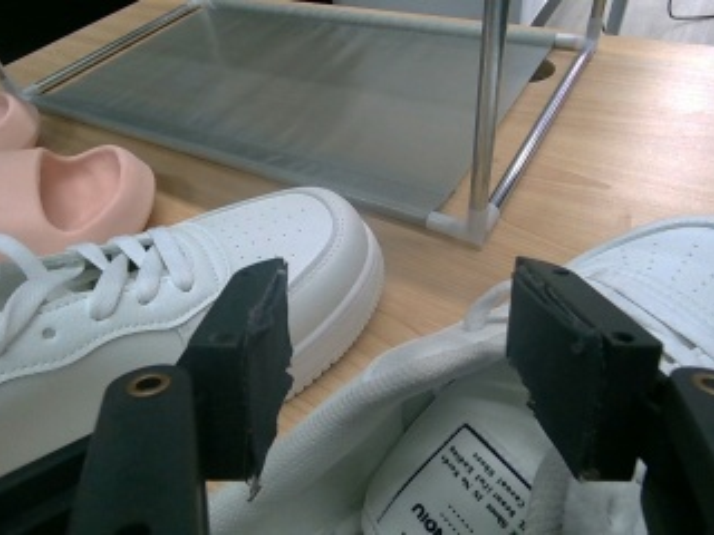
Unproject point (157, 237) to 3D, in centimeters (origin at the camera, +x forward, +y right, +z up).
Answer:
(20.5, -8.4, 1.3)

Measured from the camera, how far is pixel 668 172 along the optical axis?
302 mm

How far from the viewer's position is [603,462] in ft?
0.237

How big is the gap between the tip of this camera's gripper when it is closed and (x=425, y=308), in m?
0.146

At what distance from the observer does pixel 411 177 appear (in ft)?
1.065

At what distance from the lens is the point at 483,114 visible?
22.0 centimetres

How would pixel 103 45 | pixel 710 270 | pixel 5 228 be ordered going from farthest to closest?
pixel 103 45
pixel 5 228
pixel 710 270

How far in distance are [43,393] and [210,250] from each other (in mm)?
79

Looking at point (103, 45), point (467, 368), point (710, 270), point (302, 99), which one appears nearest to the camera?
point (467, 368)

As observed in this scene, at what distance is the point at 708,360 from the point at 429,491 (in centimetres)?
8.9

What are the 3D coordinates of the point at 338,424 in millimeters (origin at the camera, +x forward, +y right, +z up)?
(121, -5, -39)

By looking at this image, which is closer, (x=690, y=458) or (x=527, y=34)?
(x=690, y=458)

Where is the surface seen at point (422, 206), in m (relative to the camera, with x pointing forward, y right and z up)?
(0.304, 0.041, 0.038)

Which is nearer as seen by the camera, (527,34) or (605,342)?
(605,342)

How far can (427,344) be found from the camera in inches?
4.65

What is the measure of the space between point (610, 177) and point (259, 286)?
287mm

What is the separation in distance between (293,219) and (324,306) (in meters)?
0.044

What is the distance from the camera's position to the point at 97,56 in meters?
0.530

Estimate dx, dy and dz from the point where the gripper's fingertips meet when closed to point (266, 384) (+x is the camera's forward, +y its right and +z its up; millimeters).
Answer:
(-30, -24, -13)

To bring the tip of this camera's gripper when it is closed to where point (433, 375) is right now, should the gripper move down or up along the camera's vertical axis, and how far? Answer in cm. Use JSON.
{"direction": "down", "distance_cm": 1.8}

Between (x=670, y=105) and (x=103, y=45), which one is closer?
(x=670, y=105)

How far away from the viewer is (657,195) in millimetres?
291

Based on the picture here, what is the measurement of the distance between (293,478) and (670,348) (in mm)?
115

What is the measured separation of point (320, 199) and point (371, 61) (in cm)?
26.4

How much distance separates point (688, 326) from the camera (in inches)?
5.89

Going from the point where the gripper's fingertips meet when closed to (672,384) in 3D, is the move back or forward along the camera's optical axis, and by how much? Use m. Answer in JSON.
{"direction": "back", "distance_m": 0.048}

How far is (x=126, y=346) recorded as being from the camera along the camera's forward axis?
17.0 centimetres
